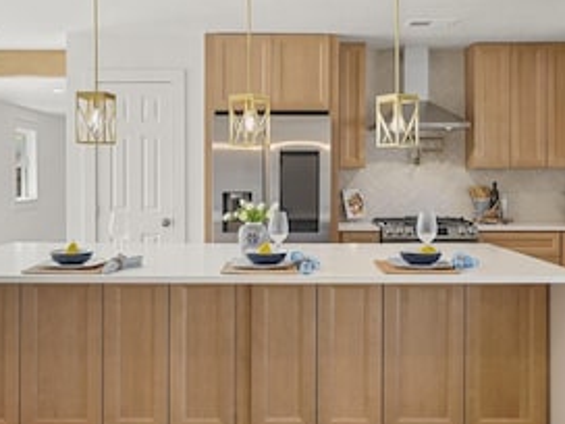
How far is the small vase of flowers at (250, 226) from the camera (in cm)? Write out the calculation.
Endpoints: (223, 217), (273, 217)
Physical span: about 22.8 cm
Span in pixels = 273 - 223 = 50 px
Focal length: about 740 px
Distance = focal length * physical span / span in pixels = 740 * 22.8 / 50 = 337.4 cm
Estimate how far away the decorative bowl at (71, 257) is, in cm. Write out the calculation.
Endpoints: (49, 256), (92, 256)
Physical span: about 18.1 cm
Span in pixels = 92 - 49 = 43 px
Distance = focal length * physical span / span in pixels = 740 * 18.1 / 43 = 311.5 cm
